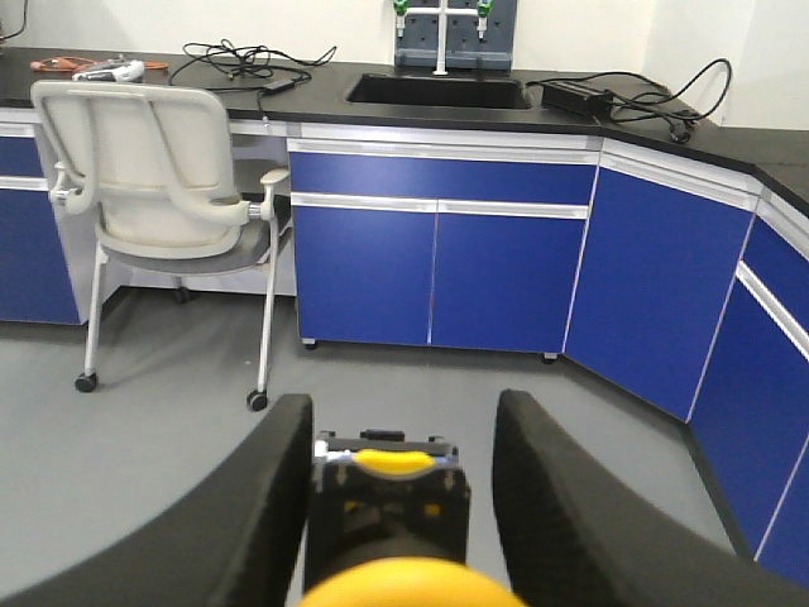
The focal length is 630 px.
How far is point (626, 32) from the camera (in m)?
2.071
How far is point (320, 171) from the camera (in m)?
1.637
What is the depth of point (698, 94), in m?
1.638
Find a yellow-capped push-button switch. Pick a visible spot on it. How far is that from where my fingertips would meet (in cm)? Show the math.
Where the fingertips would meet: at (404, 439), depth: about 12.0 cm
Yellow-capped push-button switch: at (386, 462), depth: about 10.1 cm
Forward = object depth - fingertip depth = 10.1 - 12.0 = -1.9 cm
Right of the fingertips: about -0.3 cm
Down from the fingertips: about -0.1 cm
Total distance = sqrt(forward^2 + right^2 + down^2) = sqrt((-1.9)^2 + (-0.3)^2 + (-0.1)^2) = 1.9 cm
